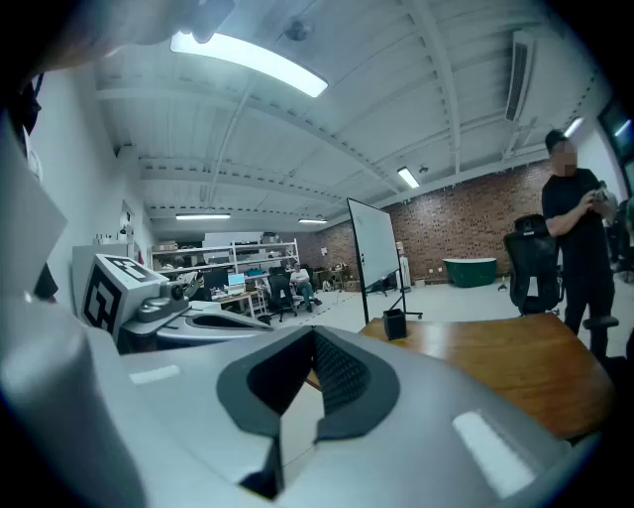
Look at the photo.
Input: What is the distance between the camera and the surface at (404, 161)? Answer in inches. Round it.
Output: 105 inches
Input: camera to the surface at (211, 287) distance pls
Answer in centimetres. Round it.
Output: 272 centimetres
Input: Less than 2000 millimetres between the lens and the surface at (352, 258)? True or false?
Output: False
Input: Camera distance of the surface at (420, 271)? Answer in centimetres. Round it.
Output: 370 centimetres
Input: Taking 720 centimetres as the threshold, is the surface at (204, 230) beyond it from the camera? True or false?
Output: False
